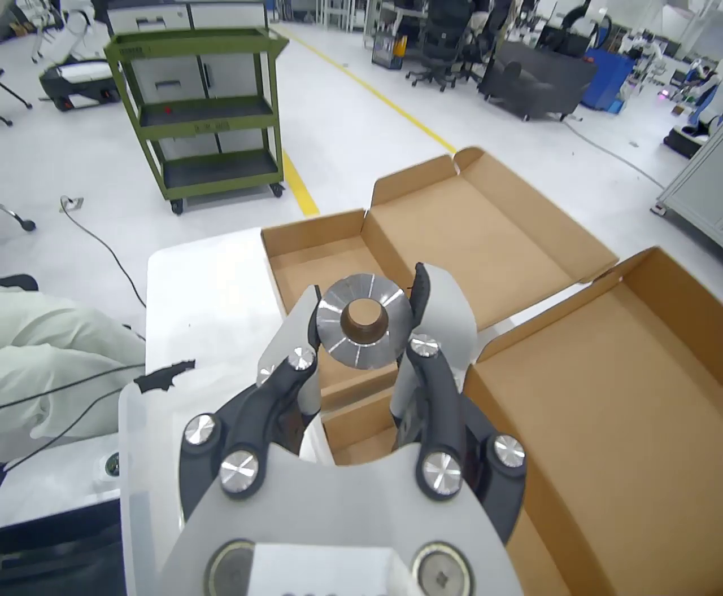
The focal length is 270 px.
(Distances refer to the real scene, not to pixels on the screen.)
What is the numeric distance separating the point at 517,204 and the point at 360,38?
5333mm

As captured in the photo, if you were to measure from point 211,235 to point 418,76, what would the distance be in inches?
125.29

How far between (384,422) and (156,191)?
73.24 inches

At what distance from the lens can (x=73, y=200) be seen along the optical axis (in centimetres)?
145.3

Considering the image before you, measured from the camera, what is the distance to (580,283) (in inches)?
15.13

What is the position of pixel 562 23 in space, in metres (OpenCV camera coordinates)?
(1.878, -2.362, 2.174)

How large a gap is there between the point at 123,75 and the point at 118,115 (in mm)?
1535

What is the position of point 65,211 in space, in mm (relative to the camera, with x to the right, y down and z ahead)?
(-1596, -404, 1387)

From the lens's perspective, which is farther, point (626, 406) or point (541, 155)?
point (541, 155)

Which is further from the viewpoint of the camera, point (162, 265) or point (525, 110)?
point (525, 110)

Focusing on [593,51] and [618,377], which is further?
[593,51]

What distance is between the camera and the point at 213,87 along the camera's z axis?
135.0 centimetres

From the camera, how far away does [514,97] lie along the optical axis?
262.9 cm

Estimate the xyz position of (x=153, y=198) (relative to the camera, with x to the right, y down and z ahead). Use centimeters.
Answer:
(-116.0, -50.1, 151.6)

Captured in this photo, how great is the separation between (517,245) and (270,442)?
47.9cm

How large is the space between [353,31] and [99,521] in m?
6.138

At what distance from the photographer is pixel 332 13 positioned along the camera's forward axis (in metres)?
4.220

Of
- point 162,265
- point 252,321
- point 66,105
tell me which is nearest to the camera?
point 252,321

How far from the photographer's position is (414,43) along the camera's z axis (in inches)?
127.23

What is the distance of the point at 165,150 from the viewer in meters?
1.469

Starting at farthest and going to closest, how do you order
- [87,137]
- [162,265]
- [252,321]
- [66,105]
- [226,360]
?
1. [66,105]
2. [87,137]
3. [162,265]
4. [252,321]
5. [226,360]

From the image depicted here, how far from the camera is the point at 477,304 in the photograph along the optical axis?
1.295 ft

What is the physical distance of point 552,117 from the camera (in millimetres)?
2916
